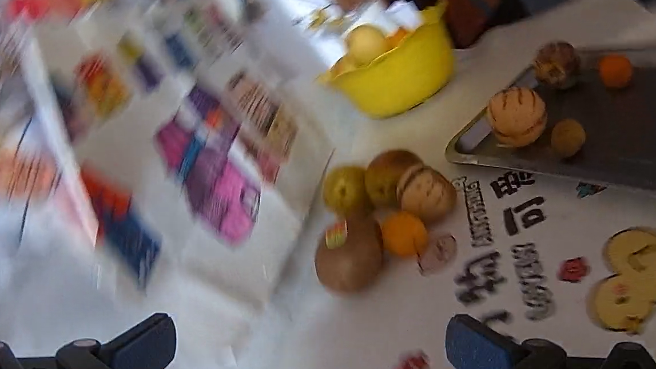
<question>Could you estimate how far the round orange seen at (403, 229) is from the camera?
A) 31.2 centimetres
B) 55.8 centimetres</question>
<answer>A) 31.2 centimetres</answer>
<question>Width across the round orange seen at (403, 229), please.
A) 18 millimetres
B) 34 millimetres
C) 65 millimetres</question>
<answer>B) 34 millimetres</answer>
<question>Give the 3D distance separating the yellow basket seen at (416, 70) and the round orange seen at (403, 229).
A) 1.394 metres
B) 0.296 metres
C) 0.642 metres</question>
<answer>B) 0.296 metres</answer>
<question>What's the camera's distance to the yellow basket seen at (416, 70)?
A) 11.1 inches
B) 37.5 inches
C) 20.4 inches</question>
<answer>C) 20.4 inches</answer>
